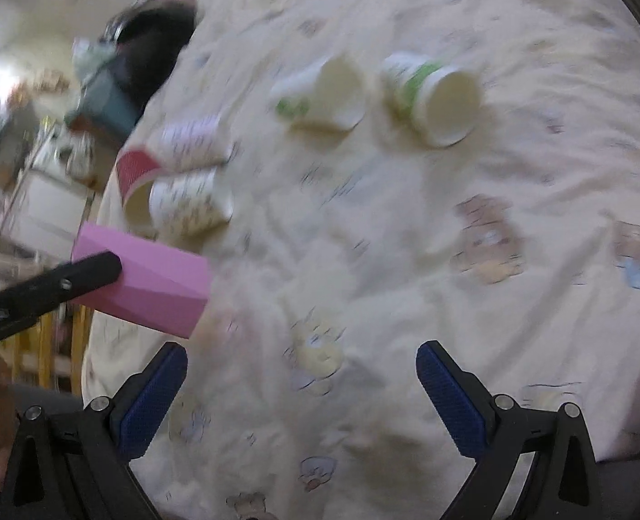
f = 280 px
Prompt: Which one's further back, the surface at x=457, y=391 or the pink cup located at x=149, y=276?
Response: The pink cup located at x=149, y=276, by depth.

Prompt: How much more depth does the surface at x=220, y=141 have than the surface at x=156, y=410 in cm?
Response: About 21.5 centimeters further away.

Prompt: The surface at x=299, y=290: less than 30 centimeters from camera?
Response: yes

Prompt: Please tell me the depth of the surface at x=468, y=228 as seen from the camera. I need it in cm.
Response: Depth: 18.3 centimeters.

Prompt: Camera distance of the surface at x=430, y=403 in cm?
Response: 14.5 centimeters, roughly.

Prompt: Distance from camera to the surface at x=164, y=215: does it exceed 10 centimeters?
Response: yes

